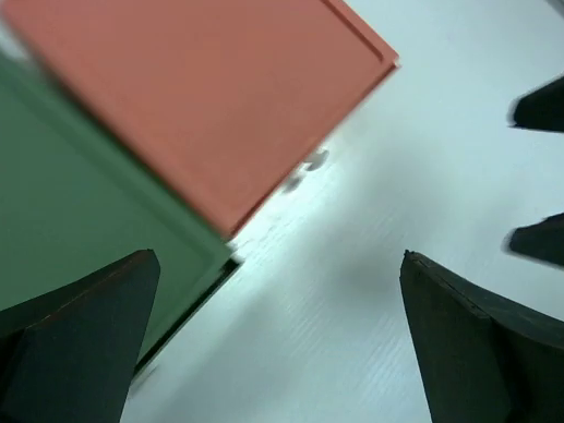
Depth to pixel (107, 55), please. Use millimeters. About 264mm
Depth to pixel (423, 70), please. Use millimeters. About 399mm
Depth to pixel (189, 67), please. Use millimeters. About 273mm
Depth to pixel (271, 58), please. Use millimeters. About 286mm
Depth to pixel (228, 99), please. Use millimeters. About 275mm
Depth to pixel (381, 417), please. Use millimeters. About 334mm
